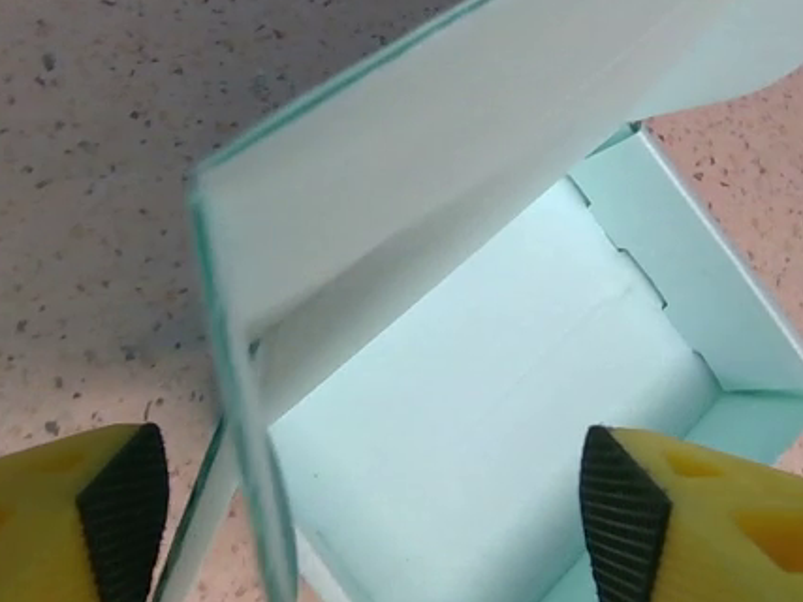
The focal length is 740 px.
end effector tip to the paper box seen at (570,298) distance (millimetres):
173
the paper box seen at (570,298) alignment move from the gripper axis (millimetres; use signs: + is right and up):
[67, -73]
